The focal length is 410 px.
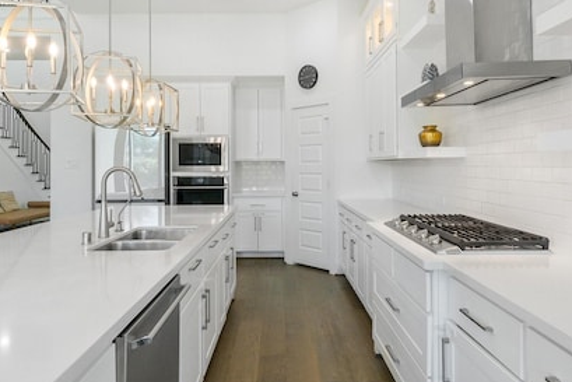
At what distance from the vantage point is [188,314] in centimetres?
198

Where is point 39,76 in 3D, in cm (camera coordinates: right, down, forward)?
(-580, -272, 951)

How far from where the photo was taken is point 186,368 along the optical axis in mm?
1963

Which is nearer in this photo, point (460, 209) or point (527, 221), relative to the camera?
point (527, 221)

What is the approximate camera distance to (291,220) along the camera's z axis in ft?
18.0

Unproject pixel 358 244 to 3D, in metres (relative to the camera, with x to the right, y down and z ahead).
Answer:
(0.65, 0.47, 3.71)

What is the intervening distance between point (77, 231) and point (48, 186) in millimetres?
8064

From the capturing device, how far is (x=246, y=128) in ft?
20.0

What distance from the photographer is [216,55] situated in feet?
18.0

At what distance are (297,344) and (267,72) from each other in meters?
3.66

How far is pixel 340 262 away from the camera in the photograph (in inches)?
195

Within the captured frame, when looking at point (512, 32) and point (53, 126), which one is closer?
point (512, 32)

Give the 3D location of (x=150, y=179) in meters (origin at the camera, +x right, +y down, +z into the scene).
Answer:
(-1.80, -0.16, 5.44)

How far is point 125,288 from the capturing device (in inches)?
54.1

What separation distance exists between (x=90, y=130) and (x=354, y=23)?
3.77m

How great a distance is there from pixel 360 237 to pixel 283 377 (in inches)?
55.3

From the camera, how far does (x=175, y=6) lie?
522 cm

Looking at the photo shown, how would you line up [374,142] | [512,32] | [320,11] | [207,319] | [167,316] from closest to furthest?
[167,316] < [512,32] < [207,319] < [374,142] < [320,11]

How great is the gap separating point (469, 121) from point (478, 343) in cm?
176

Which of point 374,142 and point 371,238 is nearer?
point 371,238

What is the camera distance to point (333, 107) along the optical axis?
197 inches

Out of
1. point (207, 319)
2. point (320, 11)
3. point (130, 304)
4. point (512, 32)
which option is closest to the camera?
point (130, 304)

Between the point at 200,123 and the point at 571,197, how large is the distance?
4541mm
